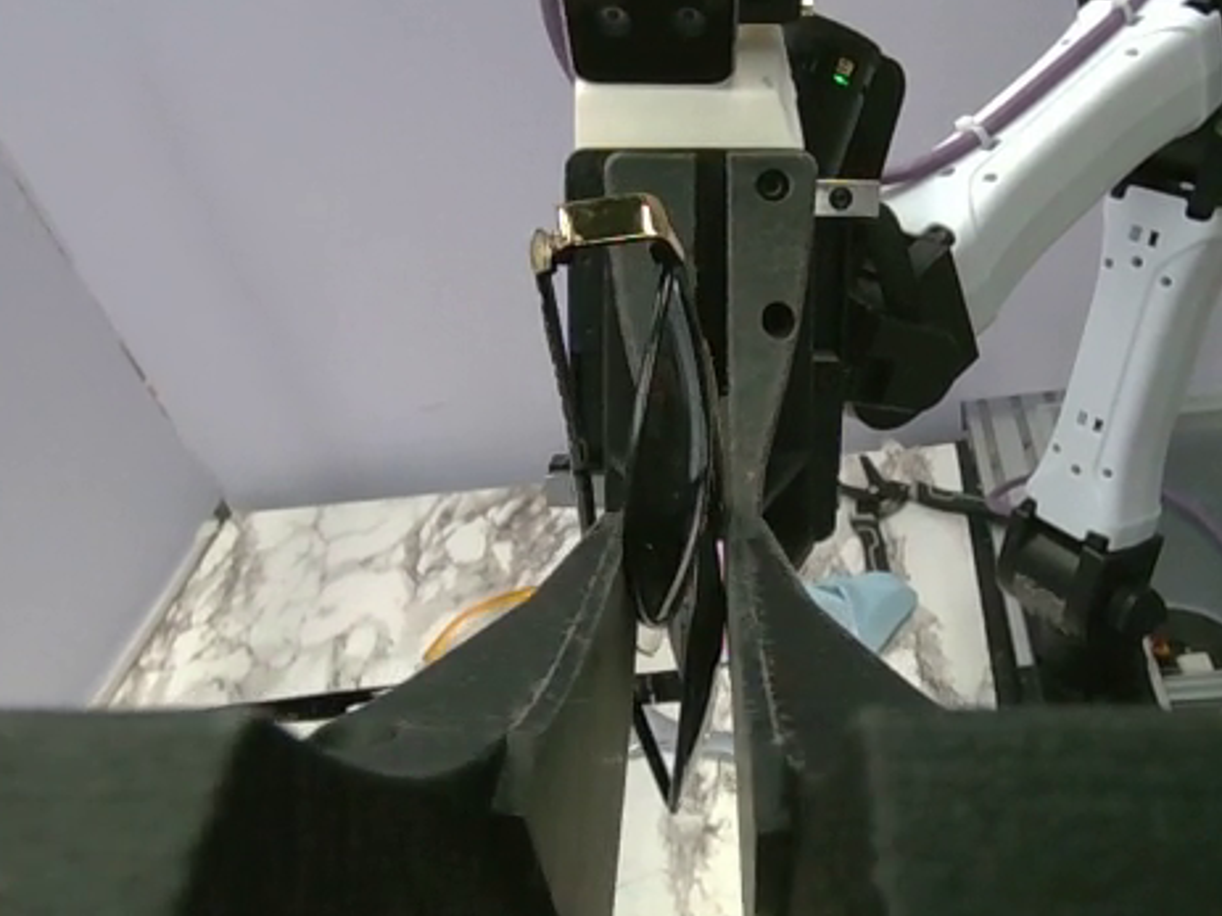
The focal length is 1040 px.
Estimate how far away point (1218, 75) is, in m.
0.451
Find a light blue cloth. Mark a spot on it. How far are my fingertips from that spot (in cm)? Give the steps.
Where the fingertips would meet: at (682, 540), depth ≈ 14.9 cm
Light blue cloth: at (869, 605), depth ≈ 75.7 cm
Ahead = object depth - fingertip depth = 75.7 - 14.9 = 60.8 cm
Right of the fingertips ≈ 10.9 cm
Down from the fingertips ≈ 12.5 cm
Straight-line distance = √(ahead² + right² + down²) = √(60.8² + 10.9² + 12.5²) = 63.0 cm
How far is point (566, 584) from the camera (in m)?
0.113
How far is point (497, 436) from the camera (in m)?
0.981
